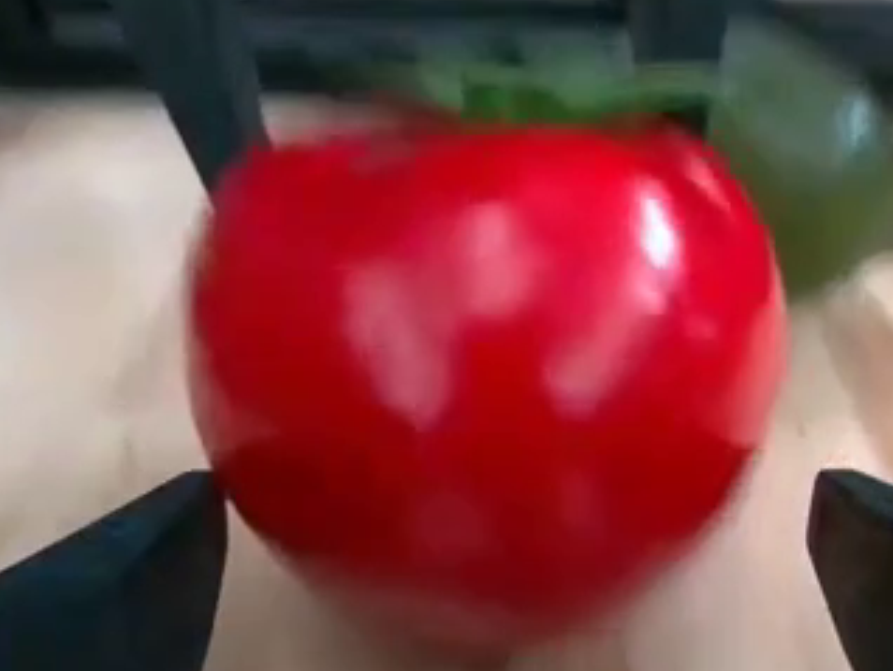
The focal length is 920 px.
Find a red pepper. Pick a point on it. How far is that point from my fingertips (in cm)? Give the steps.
Where the fingertips would meet: at (543, 520), depth ≈ 10.9 cm
Red pepper: at (490, 299), depth ≈ 8.2 cm
Forward = object depth - fingertip depth = 8.2 - 10.9 = -2.7 cm
Right of the fingertips ≈ -0.7 cm
Down from the fingertips ≈ -2.4 cm
Distance = √(forward² + right² + down²) = √((-2.7)² + (-0.7)² + (-2.4)²) = 3.7 cm
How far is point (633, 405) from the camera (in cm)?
8.2
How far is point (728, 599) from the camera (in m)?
0.13
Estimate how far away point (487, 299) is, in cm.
8.2
